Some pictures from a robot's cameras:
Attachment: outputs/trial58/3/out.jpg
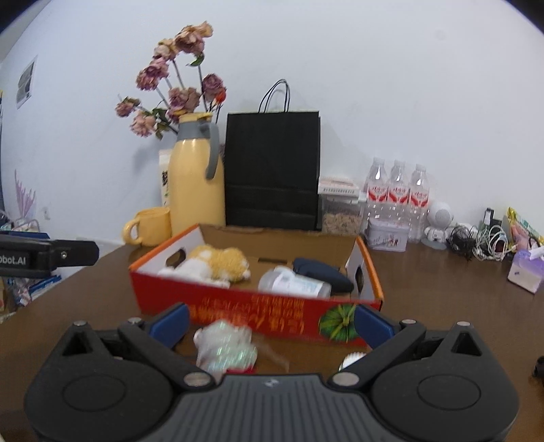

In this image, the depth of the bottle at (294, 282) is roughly 30.2 centimetres.
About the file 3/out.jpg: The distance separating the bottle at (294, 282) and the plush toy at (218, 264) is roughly 14.8 centimetres.
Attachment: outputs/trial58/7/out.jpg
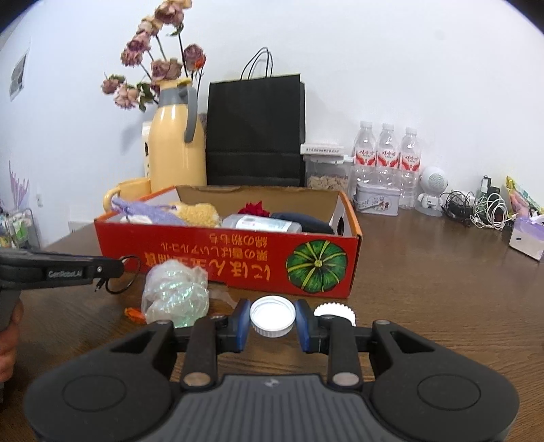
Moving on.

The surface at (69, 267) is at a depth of 13.1 centimetres.
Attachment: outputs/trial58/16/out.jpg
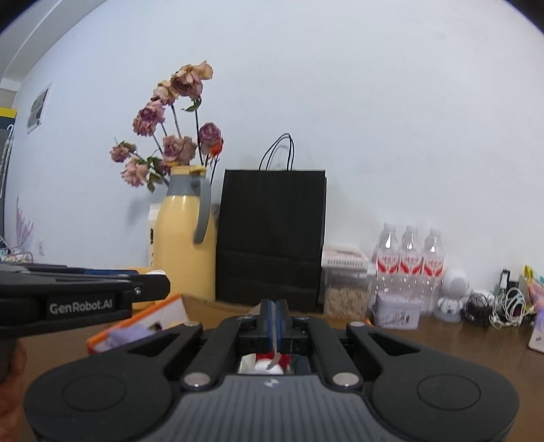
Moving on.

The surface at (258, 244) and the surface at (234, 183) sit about 15.9 centimetres from each other.
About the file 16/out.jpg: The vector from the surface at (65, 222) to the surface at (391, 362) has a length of 142.0 centimetres.
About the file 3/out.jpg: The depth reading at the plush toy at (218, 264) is 39.6 centimetres.
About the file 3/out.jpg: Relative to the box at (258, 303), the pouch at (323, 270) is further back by 6.6 centimetres.
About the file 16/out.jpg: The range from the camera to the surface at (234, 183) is 59.5 centimetres.
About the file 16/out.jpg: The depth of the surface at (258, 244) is 58.6 centimetres.
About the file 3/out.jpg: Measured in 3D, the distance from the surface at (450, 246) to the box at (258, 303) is 64.4 centimetres.
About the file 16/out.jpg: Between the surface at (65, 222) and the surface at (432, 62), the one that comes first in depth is the surface at (432, 62).
